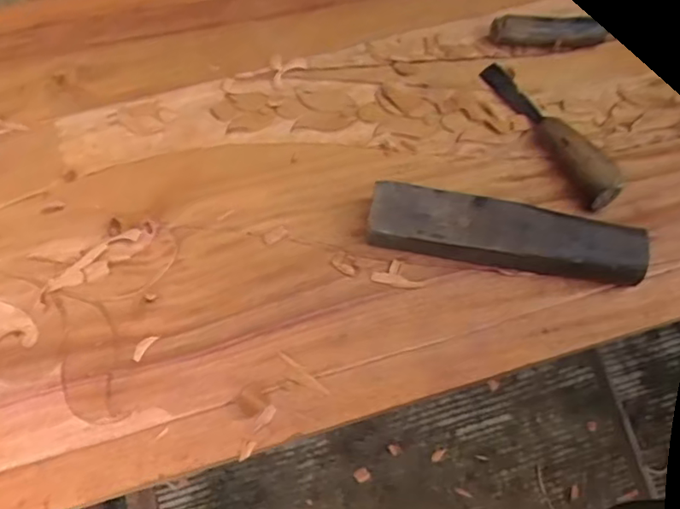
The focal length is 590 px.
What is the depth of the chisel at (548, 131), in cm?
62.0
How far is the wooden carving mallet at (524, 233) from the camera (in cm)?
56.8
